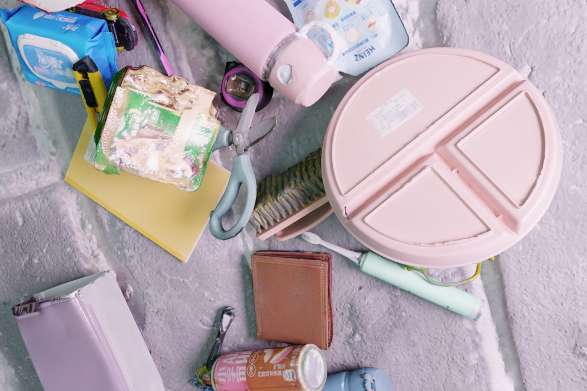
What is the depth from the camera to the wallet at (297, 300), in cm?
63.4
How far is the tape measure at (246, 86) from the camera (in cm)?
58.0
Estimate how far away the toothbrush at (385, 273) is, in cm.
59.2
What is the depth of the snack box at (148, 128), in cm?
57.0
